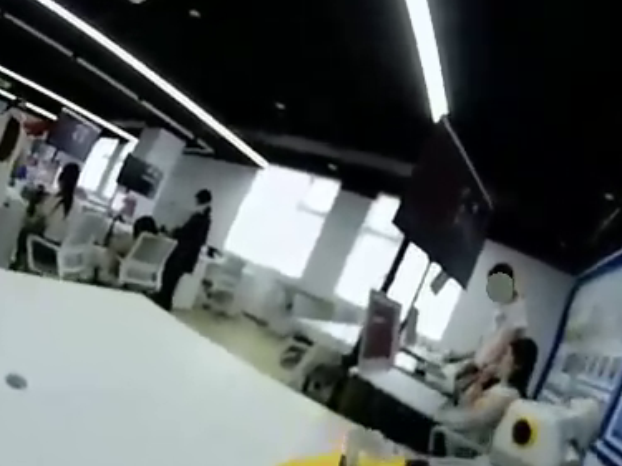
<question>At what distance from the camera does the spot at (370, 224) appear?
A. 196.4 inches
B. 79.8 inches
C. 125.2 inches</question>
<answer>A. 196.4 inches</answer>
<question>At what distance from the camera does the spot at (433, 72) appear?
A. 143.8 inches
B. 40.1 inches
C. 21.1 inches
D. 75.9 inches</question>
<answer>D. 75.9 inches</answer>
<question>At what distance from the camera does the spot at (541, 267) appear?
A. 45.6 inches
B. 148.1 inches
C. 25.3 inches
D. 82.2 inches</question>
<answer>B. 148.1 inches</answer>
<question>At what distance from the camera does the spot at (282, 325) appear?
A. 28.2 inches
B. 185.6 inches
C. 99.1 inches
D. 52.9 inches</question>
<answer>B. 185.6 inches</answer>
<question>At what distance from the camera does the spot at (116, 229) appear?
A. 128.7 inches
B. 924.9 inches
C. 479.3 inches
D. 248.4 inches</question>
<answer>A. 128.7 inches</answer>
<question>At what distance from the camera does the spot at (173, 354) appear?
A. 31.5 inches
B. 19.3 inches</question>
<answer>A. 31.5 inches</answer>
